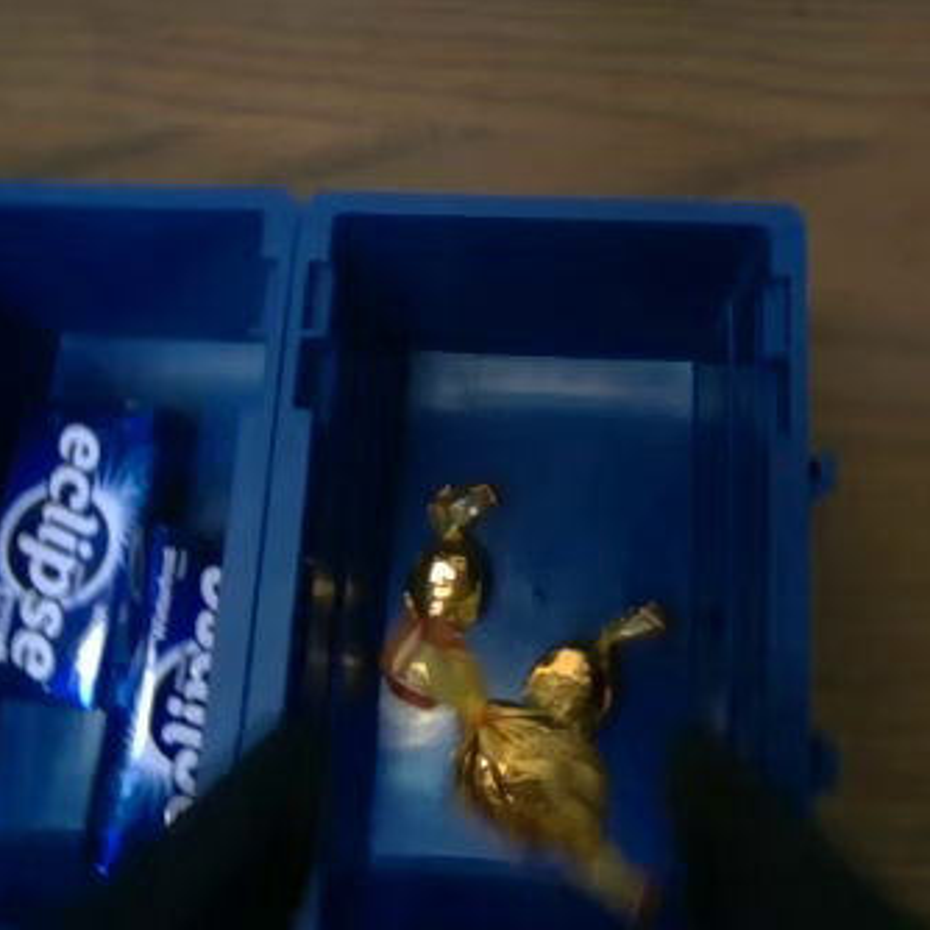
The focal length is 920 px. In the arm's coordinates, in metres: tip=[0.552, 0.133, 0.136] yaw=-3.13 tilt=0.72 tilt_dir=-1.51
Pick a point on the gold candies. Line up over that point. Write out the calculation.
Gold candies: at (538, 722)
Spot straight below the gripper: (528, 678)
Gap right in the picture ≈ 0.003 m
Gap up in the picture ≈ -0.011 m
Picture right, in the arm's axes = (cos(yaw), sin(yaw)) = (cos(-3.13), sin(-3.13)) = (-1.000, -0.012)
Picture up, in the arm's axes = (-sin(yaw), cos(yaw)) = (0.012, -1.000)
Move = gap right × picture right + gap up × picture up = 0.003 × (-1.000, -0.012) + (-0.011) × (0.012, -1.000) = (-0.003, 0.011) m
Goal = tip + move = (0.552, 0.133) + (-0.003, 0.011) = (0.549, 0.144) m
Length of the move = √((-0.003)² + 0.011²) = 0.011 m
Lined up already (within 0.02 m)? 0.011 < 0.02, so yes
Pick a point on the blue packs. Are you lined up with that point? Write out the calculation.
Blue packs: at (65, 583)
Spot straight below the gripper: (528, 678)
Gap right in the picture ≈ -0.114 m
Gap up in the picture ≈ 0.019 m
Picture right, in the arm's axes = (cos(yaw), sin(yaw)) = (cos(-3.13), sin(-3.13)) = (-1.000, -0.012)
Picture up, in the arm's axes = (-sin(yaw), cos(yaw)) = (0.012, -1.000)
Move = gap right × picture right + gap up × picture up = -0.114 × (-1.000, -0.012) + 0.019 × (0.012, -1.000) = (0.114, -0.018) m
Goal = tip + move = (0.552, 0.133) + (0.114, -0.018) = (0.666, 0.115) m
Length of the move = √(0.114² + (-0.018)²) = 0.115 m
Lined up (within 0.02 m)? 0.115 ≥ 0.02, so no
